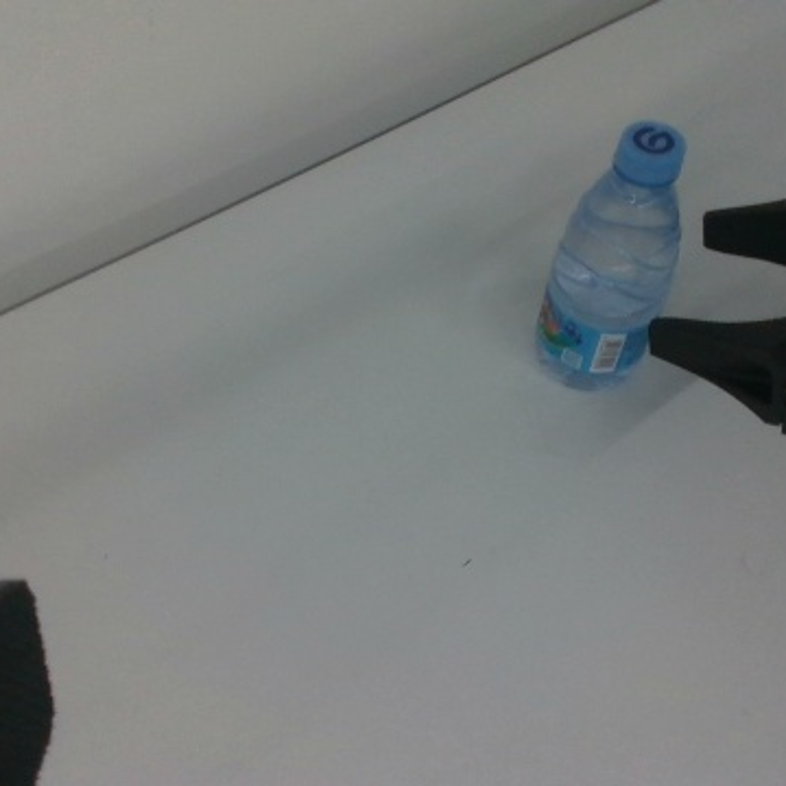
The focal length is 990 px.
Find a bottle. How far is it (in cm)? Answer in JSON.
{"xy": [616, 254], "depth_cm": 49.7}
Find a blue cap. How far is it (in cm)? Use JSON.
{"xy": [649, 151], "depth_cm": 45.7}
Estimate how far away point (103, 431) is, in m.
0.55
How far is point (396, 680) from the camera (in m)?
0.47
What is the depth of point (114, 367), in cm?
57.6
